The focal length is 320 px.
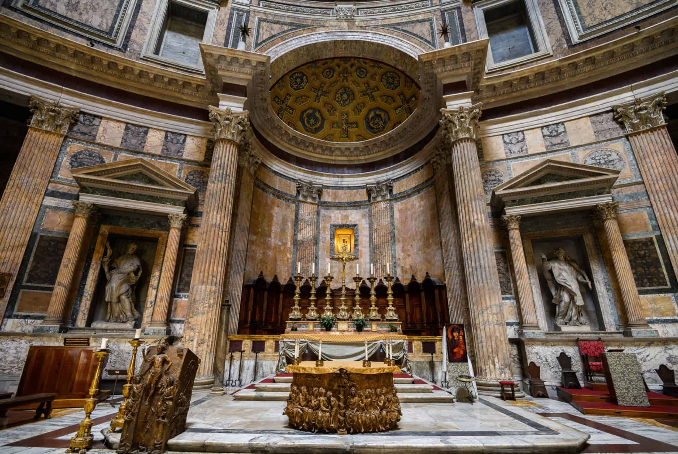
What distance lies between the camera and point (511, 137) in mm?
11625

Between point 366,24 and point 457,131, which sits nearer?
point 457,131

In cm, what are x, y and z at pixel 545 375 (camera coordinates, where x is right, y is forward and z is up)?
(558, 857, -402)

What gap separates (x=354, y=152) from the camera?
16375 millimetres

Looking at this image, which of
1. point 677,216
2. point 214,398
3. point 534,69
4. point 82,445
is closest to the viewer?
point 82,445

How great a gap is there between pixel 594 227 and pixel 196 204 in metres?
13.0

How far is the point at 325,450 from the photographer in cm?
365

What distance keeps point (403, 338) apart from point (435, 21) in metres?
13.7

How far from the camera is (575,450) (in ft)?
12.1

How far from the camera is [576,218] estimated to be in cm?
998

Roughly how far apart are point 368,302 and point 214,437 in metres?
10.0

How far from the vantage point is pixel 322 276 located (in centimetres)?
1455

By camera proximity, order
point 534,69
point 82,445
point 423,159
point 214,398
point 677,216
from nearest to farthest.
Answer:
1. point 82,445
2. point 214,398
3. point 677,216
4. point 534,69
5. point 423,159

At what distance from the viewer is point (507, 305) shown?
10023mm

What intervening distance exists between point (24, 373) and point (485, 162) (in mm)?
13921

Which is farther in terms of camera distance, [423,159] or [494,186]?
[423,159]

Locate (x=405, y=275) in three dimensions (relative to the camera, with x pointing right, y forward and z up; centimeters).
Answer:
(285, 1355, -206)

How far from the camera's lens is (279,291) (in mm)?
12758

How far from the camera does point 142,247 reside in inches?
418

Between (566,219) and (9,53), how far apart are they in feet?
60.9

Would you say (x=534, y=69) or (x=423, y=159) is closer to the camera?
(x=534, y=69)

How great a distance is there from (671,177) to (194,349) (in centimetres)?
1410

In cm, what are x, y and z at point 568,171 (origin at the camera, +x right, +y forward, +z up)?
(695, 960, 168)
